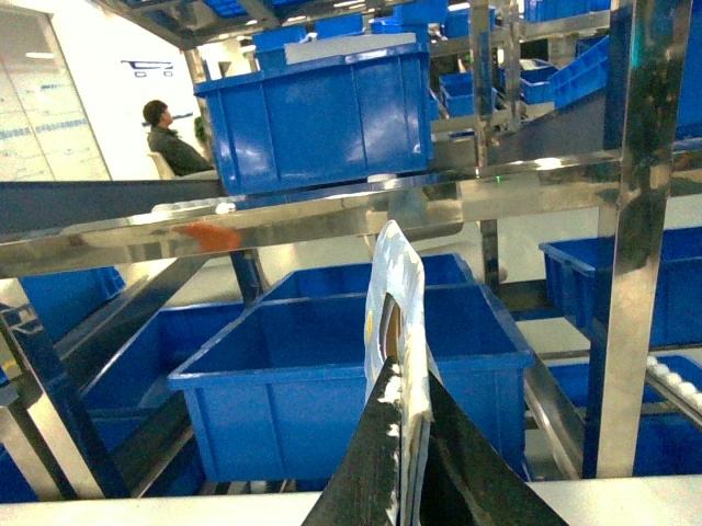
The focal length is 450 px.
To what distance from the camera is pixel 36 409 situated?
52.3cm

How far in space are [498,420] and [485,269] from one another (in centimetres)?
62.1

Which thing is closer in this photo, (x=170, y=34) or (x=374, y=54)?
(x=374, y=54)

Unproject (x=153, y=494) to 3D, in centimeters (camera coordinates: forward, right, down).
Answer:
(68.7, -33.1, 35.4)

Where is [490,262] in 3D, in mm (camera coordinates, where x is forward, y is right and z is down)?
(1116, 324, -22)

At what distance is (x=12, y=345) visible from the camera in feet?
1.587

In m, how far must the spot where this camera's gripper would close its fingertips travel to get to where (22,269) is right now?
0.479

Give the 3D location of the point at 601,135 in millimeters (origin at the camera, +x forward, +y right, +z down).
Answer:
(413, 225, -129)

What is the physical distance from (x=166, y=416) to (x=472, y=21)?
1003 mm

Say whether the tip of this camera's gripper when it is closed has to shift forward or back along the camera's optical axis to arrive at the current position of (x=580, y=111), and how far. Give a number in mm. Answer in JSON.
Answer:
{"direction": "forward", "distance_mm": 360}

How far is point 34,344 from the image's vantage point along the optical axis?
0.501 m

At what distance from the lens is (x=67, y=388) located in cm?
54.1

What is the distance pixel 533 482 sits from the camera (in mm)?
490

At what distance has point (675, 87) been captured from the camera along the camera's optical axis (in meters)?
0.317

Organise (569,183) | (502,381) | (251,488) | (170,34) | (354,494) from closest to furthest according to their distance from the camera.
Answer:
(354,494) < (569,183) < (502,381) < (251,488) < (170,34)

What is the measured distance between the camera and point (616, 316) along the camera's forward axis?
0.392 meters

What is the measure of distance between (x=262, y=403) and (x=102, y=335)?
0.322m

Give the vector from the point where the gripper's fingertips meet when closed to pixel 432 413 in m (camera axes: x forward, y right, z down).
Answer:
(-0.024, 0.003, 0.002)

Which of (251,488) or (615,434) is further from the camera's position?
(251,488)

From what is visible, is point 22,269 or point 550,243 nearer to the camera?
point 22,269

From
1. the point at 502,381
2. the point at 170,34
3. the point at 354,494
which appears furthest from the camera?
the point at 170,34

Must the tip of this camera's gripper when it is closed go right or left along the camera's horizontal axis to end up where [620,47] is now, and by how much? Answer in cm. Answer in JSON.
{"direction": "right", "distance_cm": 18.0}

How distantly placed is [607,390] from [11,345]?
0.630 meters

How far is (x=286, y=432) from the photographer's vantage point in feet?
1.926

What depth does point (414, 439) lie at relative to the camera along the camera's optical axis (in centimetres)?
7.7

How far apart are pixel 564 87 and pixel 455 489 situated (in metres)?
1.017

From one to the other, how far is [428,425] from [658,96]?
0.355 metres
